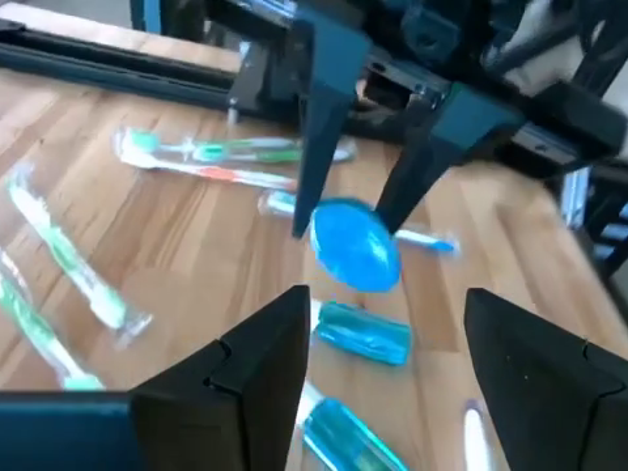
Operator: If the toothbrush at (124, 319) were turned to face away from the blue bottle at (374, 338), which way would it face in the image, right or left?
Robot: left
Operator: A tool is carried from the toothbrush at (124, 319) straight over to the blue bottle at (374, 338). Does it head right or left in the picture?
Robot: right
